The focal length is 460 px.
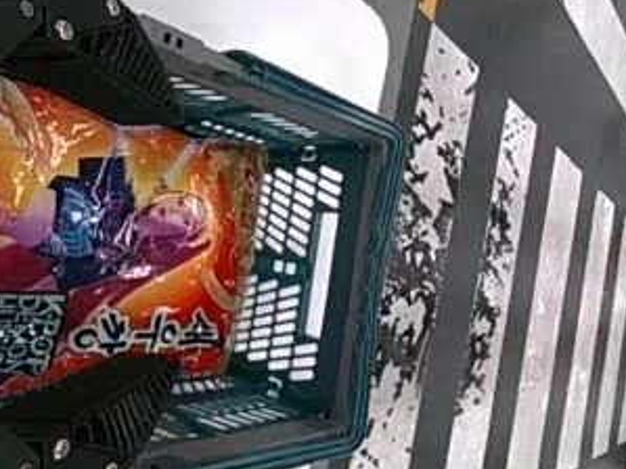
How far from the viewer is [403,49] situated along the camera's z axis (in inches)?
66.63

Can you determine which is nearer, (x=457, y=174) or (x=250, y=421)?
(x=250, y=421)

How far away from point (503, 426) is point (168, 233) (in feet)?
9.07

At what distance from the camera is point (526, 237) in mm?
2545

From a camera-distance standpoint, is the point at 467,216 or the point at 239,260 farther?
the point at 467,216

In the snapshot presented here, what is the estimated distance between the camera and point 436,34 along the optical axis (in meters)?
1.83

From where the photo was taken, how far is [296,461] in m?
0.25

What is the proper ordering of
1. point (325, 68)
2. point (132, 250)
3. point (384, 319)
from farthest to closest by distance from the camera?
point (384, 319) → point (325, 68) → point (132, 250)

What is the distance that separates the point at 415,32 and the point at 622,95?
2.97m

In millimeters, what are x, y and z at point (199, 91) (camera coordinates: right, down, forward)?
(-59, -75, 243)

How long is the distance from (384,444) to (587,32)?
3.01 m

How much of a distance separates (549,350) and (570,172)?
3.967 feet

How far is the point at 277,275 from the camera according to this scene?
339 millimetres

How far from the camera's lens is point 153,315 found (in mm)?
280

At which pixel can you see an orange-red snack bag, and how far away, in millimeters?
(151, 231), 274 millimeters

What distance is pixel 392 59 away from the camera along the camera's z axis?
165.3 centimetres

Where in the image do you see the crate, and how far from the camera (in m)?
(344,304), 0.287 m

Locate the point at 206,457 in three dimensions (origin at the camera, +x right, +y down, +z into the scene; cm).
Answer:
(-5.2, 11.0, 22.6)

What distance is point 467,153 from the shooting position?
2059 millimetres
